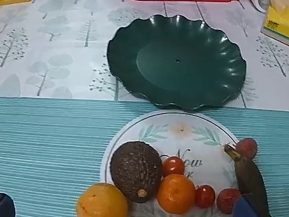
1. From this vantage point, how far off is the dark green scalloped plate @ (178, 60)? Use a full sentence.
Seen from the camera, the dark green scalloped plate @ (178, 60) lies at a depth of 18 in.
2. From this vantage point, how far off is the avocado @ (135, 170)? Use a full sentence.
Seen from the camera, the avocado @ (135, 170) lies at a depth of 11 in.
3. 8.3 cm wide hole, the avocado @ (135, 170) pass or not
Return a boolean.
true
